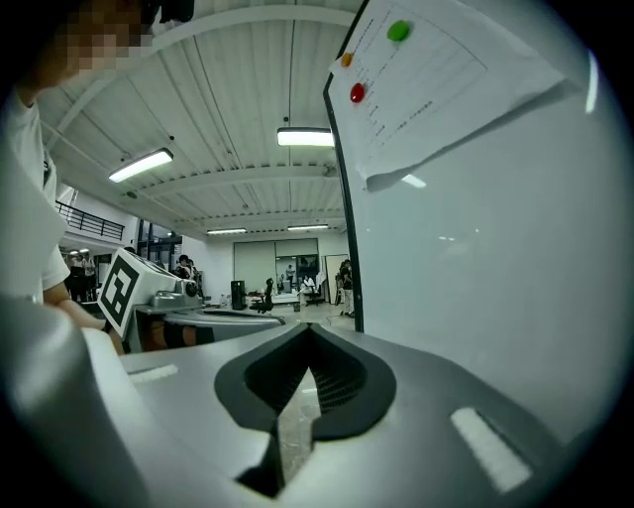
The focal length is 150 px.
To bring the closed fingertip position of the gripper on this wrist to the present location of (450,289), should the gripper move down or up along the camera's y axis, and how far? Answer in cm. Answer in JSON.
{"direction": "up", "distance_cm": 2.7}

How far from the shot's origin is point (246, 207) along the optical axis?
3.342 meters

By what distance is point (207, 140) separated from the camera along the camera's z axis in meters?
1.344

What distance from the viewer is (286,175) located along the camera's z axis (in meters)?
2.104

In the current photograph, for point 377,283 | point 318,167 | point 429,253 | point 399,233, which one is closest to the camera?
point 429,253

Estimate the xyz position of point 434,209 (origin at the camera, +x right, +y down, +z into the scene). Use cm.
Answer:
(8.8, -3.0, 9.1)

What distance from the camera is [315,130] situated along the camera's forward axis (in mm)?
1208

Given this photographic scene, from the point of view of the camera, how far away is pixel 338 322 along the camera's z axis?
327.0 cm

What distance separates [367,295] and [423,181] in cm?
14.2

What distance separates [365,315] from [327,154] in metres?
2.303

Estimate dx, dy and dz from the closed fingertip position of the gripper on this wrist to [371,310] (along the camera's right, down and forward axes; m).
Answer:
(0.077, 0.020, 0.064)

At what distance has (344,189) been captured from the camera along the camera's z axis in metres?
0.226

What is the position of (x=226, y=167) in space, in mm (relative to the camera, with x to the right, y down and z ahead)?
(-1339, -1268, 1899)

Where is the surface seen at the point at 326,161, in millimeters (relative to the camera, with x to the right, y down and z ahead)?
(179, -1383, 2101)

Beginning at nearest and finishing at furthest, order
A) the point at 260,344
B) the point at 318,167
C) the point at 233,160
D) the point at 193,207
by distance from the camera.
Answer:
1. the point at 260,344
2. the point at 233,160
3. the point at 318,167
4. the point at 193,207

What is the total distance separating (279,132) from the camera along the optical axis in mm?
1161

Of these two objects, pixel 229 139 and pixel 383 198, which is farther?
pixel 229 139

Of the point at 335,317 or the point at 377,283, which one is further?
the point at 335,317

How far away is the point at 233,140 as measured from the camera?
1.457m

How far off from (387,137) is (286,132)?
1.486m

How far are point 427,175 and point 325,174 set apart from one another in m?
1.981

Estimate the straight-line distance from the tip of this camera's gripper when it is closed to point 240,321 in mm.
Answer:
53

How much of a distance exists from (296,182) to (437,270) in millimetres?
2826

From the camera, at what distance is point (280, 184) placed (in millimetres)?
2593

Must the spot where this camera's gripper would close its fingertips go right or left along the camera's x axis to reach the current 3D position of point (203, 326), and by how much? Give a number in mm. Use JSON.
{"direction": "left", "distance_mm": 77}

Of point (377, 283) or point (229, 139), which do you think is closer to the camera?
point (377, 283)

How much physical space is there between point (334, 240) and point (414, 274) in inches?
187.44
